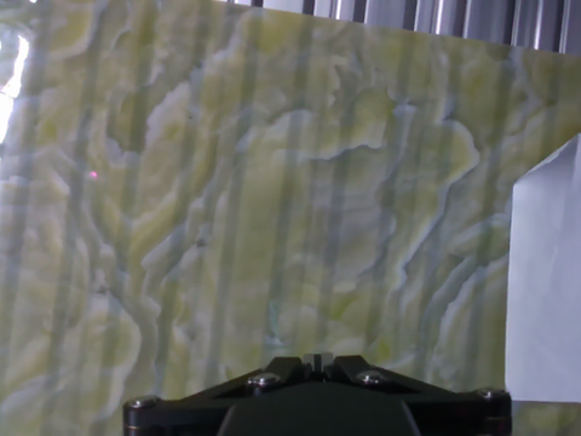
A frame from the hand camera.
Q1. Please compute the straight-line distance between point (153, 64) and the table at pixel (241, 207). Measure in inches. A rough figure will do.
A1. about 5 inches

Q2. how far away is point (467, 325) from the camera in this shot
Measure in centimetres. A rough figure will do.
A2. about 42 centimetres

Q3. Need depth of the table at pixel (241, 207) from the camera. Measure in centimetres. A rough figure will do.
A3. about 43 centimetres

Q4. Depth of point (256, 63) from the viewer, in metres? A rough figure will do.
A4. about 0.43 metres

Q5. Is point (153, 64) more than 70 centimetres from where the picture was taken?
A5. no

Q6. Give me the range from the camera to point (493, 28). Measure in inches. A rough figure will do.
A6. about 17 inches

